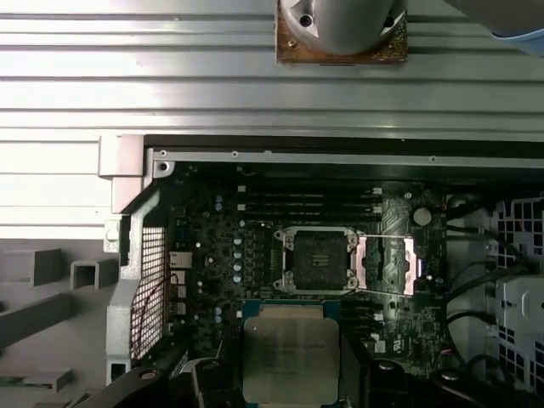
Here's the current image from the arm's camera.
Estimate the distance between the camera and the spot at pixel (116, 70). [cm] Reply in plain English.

In camera coordinates, the spot at pixel (116, 70) has a depth of 41.3 cm.

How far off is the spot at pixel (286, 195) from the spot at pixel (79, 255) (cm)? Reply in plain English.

The segment joining the spot at pixel (79, 255) and the spot at pixel (286, 195) has a length of 25.4 cm.

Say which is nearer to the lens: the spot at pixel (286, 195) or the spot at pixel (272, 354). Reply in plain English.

Of the spot at pixel (286, 195) and the spot at pixel (272, 354), nearest the camera position is the spot at pixel (272, 354).

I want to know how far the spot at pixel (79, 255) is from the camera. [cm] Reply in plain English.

Measured from the camera, the spot at pixel (79, 255) is 39.6 cm away.

